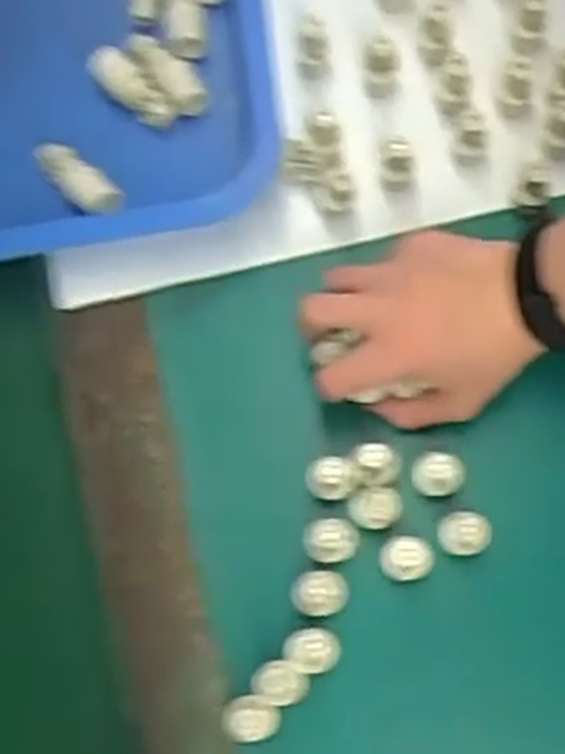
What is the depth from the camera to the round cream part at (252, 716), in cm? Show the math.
Opposite edges: (222, 719), (283, 719)
True size across the line of sight ≈ 3.3 cm
Size in the image = 283 − 222 = 61 px
Focal length ≈ 1040 px
Depth = focal length × true size ÷ size in the image = 1040 × 3.3 ÷ 61 = 56.3 cm
